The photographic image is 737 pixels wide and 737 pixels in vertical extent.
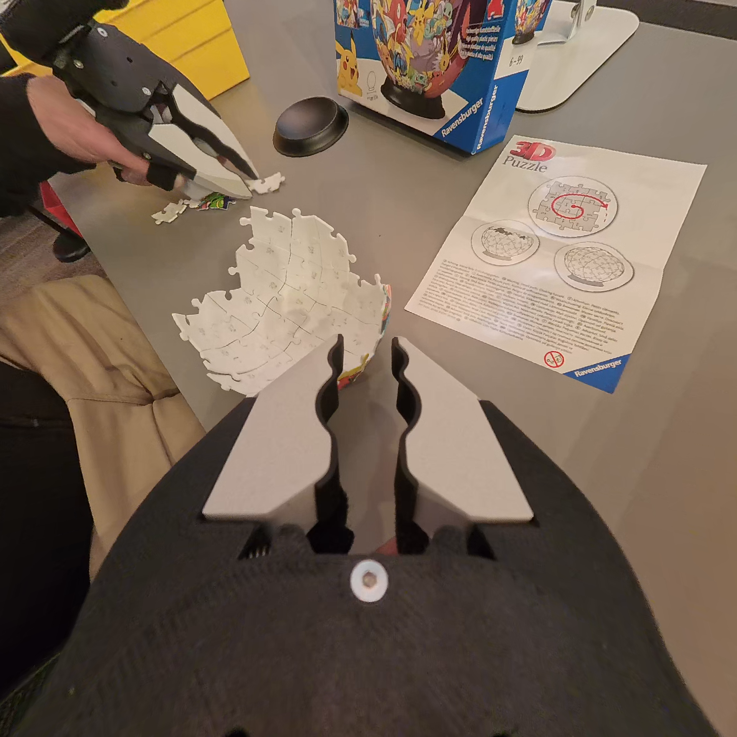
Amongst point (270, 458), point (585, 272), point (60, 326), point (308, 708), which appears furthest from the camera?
point (60, 326)

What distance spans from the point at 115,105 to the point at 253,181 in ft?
0.394

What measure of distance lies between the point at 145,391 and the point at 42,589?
19.0 cm

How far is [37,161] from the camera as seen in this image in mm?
281

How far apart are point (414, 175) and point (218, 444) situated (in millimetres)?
312

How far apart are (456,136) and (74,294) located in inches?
16.71

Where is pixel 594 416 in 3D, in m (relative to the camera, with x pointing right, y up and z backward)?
(0.140, -0.030, -0.191)

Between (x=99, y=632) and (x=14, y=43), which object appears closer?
(x=99, y=632)

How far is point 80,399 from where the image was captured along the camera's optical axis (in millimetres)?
266

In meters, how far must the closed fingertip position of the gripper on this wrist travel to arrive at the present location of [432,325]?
0.098

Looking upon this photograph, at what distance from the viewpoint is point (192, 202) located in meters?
0.347

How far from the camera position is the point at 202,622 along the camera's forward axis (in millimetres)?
45

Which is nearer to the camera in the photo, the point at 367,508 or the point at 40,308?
the point at 367,508

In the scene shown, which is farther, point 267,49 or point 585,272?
point 267,49

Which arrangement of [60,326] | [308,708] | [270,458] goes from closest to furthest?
[308,708]
[270,458]
[60,326]

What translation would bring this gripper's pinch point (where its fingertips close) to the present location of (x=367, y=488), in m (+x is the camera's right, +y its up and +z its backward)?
(-0.001, -0.093, -0.049)

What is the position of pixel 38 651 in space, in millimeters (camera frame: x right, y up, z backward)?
(-182, -156, -170)

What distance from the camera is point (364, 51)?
0.972ft

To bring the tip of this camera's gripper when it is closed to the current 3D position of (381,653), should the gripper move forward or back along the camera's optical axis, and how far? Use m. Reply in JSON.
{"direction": "back", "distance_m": 0.110}

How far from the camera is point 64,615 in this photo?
0.186 meters

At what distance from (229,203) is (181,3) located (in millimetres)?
235

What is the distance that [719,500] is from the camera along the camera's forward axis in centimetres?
16.4

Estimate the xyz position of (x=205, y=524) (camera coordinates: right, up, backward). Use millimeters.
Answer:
(-32, -31, -61)

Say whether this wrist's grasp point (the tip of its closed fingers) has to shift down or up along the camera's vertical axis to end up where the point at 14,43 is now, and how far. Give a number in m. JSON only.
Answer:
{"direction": "up", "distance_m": 0.222}

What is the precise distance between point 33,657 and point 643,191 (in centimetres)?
50.0

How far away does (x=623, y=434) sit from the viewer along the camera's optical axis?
0.184 meters

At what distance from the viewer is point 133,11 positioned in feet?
1.092
